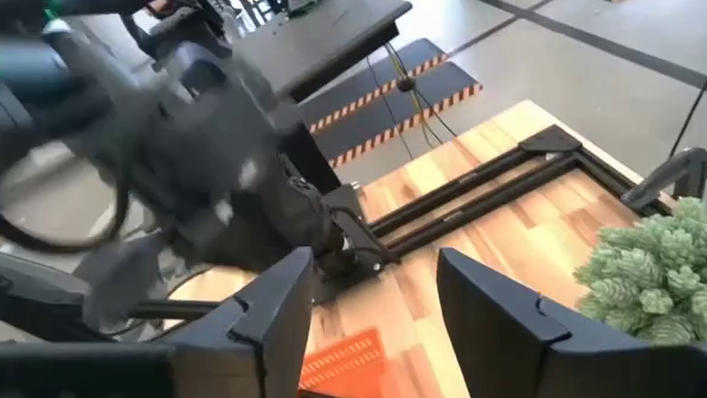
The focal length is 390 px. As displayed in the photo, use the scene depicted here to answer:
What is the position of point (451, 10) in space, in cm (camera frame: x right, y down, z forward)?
(78.6, -151.4, 307.4)

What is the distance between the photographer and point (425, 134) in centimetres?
210.8

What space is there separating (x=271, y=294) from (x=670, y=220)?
359 mm

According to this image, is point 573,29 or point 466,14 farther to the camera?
point 466,14

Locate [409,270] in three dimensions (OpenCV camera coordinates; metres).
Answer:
(0.078, 0.101, 0.545)

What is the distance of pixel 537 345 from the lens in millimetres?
63

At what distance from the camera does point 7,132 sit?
147 millimetres

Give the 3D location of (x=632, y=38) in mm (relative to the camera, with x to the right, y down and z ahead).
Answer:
(1387, -797, 1922)

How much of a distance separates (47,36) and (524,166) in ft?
1.815

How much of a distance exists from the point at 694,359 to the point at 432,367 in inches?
17.43

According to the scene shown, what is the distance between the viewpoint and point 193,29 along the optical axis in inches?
16.08

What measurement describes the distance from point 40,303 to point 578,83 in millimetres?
2164

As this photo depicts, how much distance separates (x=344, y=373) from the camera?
46.6 cm

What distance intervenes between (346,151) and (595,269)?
2.037 metres

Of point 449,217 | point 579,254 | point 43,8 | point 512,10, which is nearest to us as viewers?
point 43,8

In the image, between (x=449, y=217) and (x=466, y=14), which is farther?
(x=466, y=14)

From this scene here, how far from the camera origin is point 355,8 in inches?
37.90

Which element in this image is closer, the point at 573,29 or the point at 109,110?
the point at 109,110

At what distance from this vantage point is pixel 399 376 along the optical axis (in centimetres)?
45.0

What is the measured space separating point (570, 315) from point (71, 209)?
385.1 cm

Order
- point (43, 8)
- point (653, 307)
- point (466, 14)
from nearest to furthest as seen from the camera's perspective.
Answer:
point (43, 8)
point (653, 307)
point (466, 14)

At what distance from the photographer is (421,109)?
7.493 ft

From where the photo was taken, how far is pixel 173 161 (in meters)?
0.203
